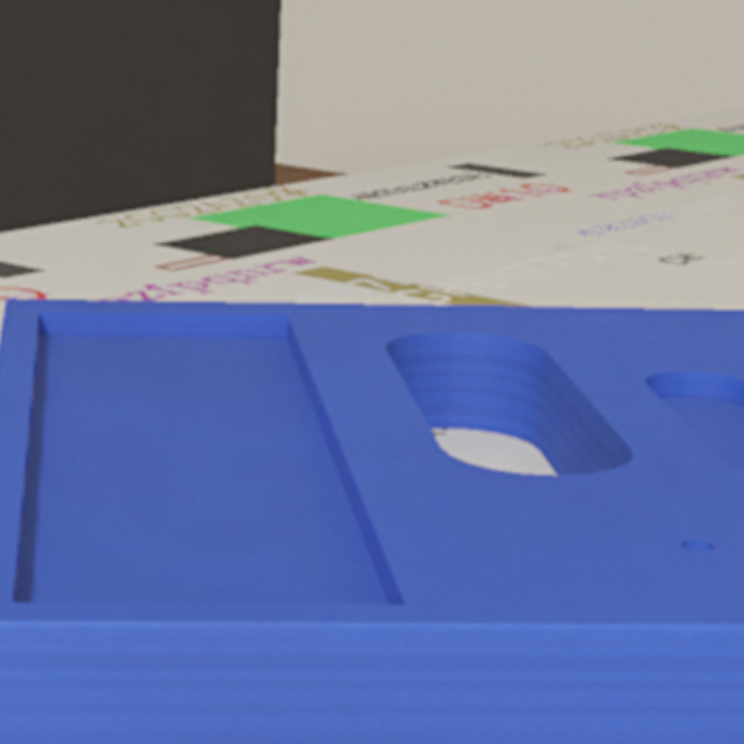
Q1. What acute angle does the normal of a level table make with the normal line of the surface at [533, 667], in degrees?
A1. 90°

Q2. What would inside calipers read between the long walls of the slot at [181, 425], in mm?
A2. 46 mm

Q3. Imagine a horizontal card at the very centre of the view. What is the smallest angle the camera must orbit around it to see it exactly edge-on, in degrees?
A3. 14°

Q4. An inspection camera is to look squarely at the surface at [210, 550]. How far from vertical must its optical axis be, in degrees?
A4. 0°

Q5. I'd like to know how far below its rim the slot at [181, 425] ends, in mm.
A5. 5 mm

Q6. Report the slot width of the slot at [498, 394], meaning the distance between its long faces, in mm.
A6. 28 mm

